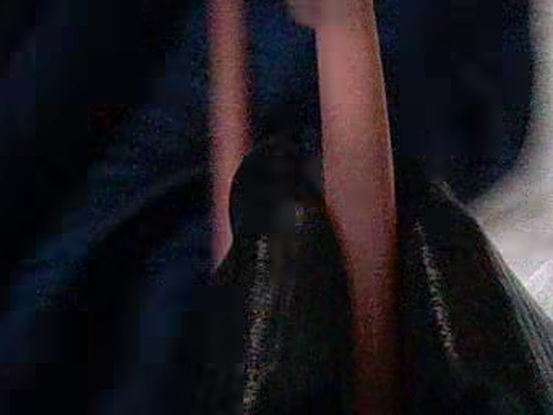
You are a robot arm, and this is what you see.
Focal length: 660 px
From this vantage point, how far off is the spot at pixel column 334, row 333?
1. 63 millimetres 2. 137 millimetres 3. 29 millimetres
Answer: 1
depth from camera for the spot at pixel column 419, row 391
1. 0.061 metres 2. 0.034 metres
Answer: 1
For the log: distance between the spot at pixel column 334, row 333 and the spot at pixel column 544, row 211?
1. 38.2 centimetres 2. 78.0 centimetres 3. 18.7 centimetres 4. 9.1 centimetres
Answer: 2
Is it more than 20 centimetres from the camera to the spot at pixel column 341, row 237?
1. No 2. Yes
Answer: 1
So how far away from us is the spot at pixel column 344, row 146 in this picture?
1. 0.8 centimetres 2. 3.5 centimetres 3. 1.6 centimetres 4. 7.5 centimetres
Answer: 4
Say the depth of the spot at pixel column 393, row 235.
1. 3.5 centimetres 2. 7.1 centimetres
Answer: 2
